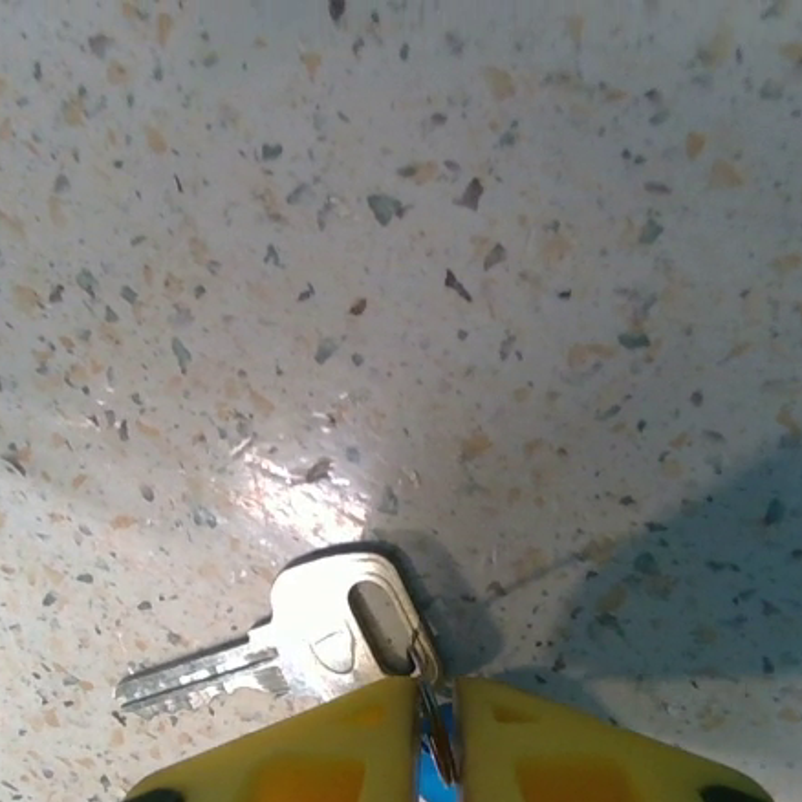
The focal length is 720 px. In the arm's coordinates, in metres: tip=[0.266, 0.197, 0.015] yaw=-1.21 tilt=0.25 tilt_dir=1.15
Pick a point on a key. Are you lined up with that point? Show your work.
Key: pixel (343, 630)
Spot straight below the gripper: (442, 692)
Offset right in the picture ≈ -0.014 m
Offset up in the picture ≈ 0.008 m
Picture right, in the arm's axes = (cos(yaw), sin(yaw)) = (cos(-1.21), sin(-1.21)) = (0.353, -0.936)
Picture up, in the arm's axes = (-sin(yaw), cos(yaw)) = (0.936, 0.353)
Move = offset right · picture right + offset up · picture up = -0.014 · (0.353, -0.936) + 0.008 · (0.936, 0.353) = (0.003, 0.016) m
New position = tip + move = (0.266, 0.197) + (0.003, 0.016) = (0.269, 0.213) m
Length of the move = √(0.003² + 0.016²) = 0.016 m
Lined up (within 0.02 m)? 0.016 < 0.02, so yes
